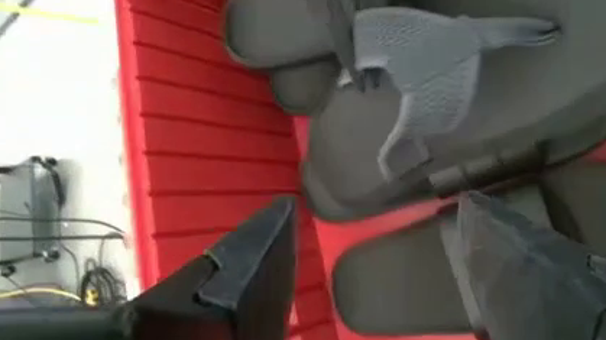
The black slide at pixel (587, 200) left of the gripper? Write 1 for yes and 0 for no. 0
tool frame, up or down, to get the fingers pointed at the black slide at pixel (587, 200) Down.
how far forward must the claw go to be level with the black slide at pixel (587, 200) 7.4 inches.
